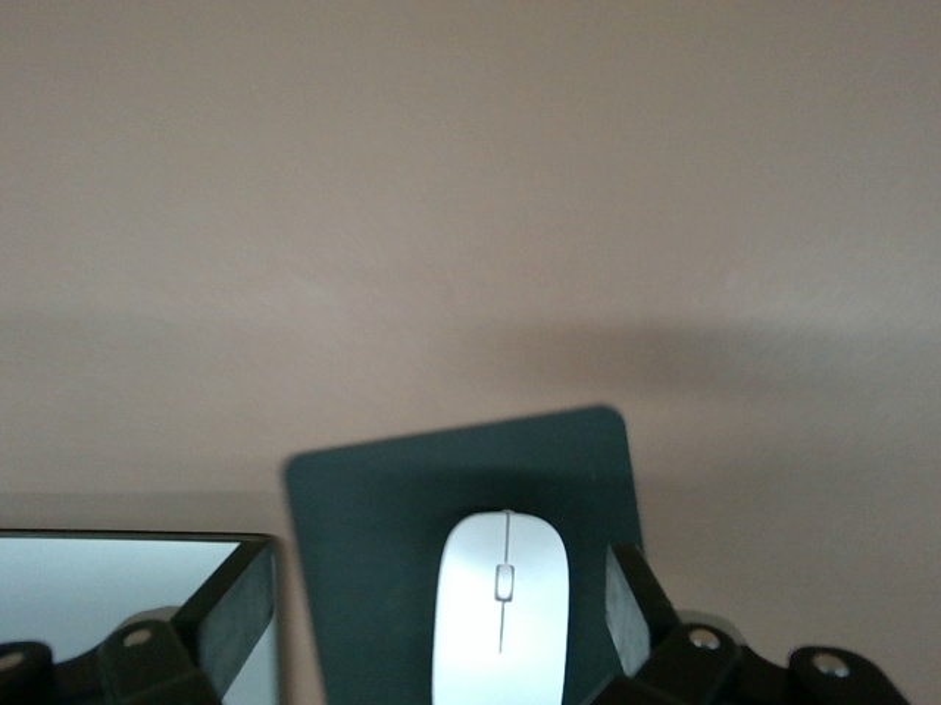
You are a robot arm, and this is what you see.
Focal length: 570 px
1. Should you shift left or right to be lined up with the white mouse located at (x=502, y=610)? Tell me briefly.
I'd say right.
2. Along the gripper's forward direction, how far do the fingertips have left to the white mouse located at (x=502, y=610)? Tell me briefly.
Around 7.8 centimeters to go.
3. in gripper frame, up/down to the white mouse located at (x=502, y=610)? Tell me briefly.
Approximately 5.4 centimeters down.
